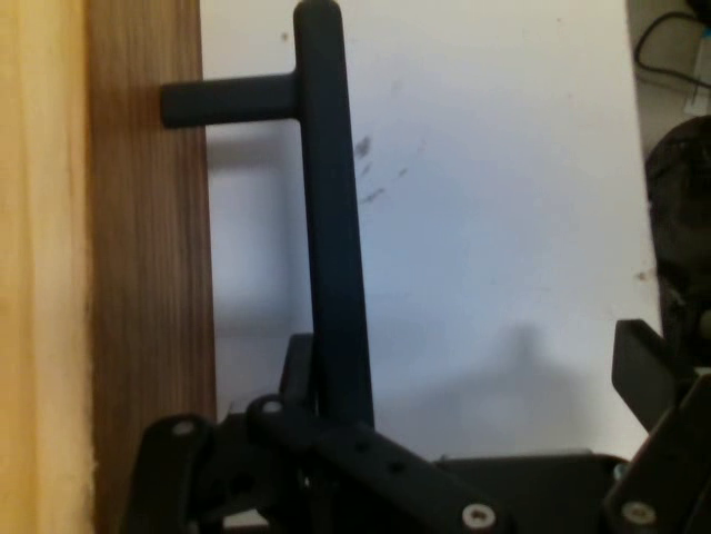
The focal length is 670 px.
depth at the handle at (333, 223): 186 mm
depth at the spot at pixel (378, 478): 106 mm
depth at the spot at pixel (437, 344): 248 mm
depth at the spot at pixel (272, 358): 249 mm
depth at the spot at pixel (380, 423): 243 mm
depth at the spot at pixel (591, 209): 255 mm
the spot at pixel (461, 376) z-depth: 245 mm
